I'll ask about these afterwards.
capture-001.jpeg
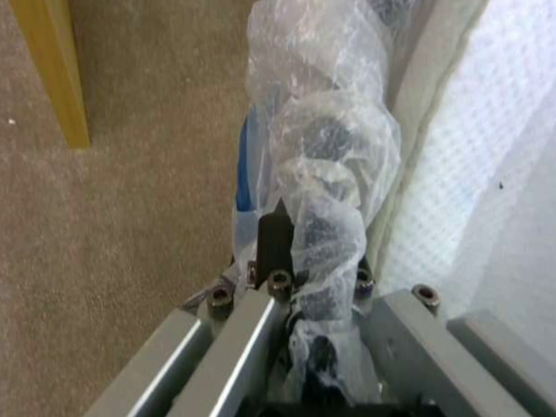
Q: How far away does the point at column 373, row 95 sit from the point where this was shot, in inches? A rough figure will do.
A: 4 in
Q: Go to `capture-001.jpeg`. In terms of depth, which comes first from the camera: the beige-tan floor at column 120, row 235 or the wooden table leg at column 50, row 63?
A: the wooden table leg
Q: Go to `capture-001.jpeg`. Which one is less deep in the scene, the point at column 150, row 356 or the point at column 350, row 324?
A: the point at column 150, row 356
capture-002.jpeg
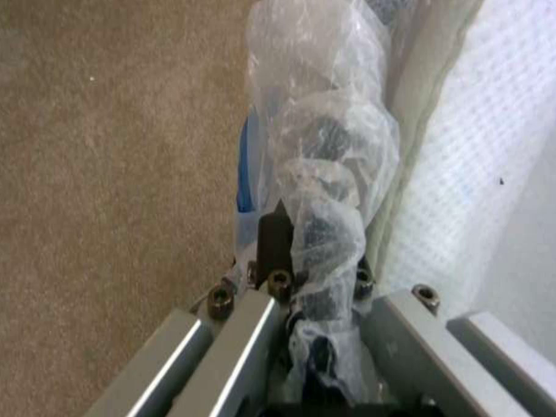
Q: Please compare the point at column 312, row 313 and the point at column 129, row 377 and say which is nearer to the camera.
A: the point at column 129, row 377
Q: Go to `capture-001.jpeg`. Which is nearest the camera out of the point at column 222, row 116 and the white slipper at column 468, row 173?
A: the white slipper at column 468, row 173
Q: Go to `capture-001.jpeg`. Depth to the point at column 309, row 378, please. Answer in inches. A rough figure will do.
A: 3 in
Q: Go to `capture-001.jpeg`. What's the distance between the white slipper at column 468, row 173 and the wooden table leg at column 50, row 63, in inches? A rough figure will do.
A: 13 in
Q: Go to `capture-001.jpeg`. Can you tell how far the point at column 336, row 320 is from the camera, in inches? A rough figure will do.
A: 4 in
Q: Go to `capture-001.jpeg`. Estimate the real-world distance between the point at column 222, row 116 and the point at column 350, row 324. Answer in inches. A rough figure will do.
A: 16 in
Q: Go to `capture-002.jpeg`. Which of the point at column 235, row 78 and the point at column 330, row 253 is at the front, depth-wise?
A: the point at column 330, row 253
